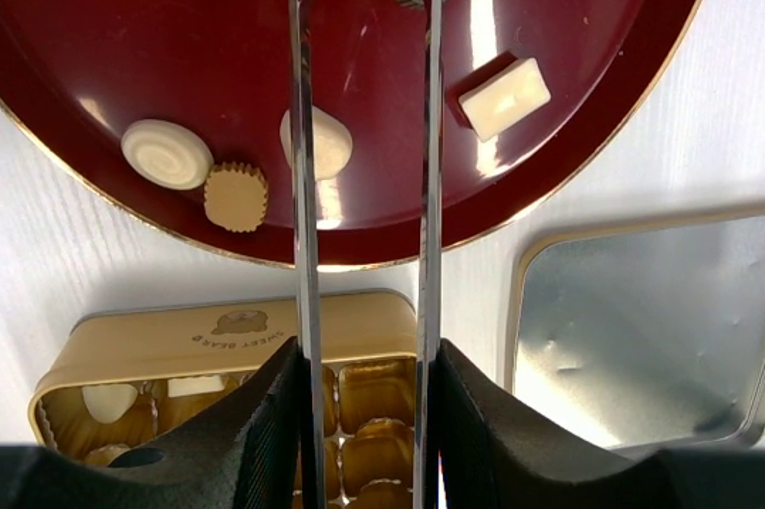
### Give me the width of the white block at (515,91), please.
2.2cm

